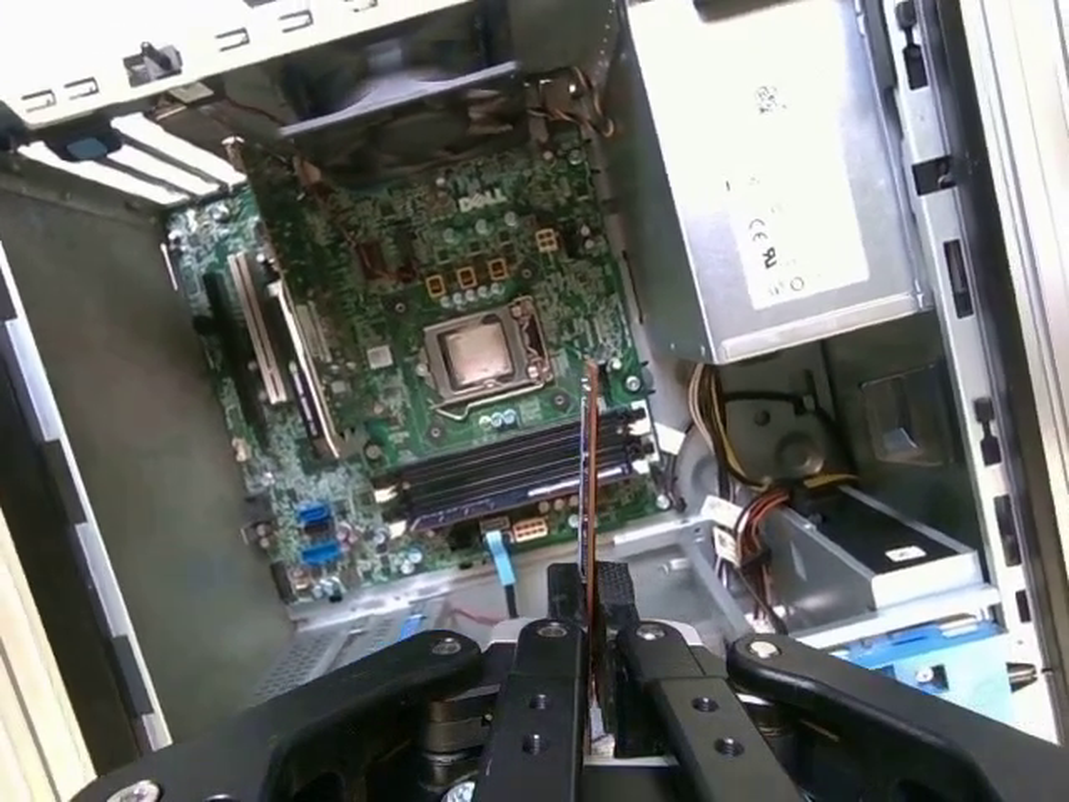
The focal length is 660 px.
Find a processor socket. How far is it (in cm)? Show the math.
Pixel: (485, 355)
Endpoints: (429, 369), (544, 339)
Span in pixels = sqrt((544 - 429)^2 + (369 - 339)^2) = 119 px
Actual span: about 6.8 cm
Depth = focal length * actual span / span in pixels = 660 * 6.8 / 119 = 37.7 cm
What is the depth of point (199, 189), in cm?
36.6
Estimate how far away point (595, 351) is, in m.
0.382
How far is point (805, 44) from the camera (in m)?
0.227
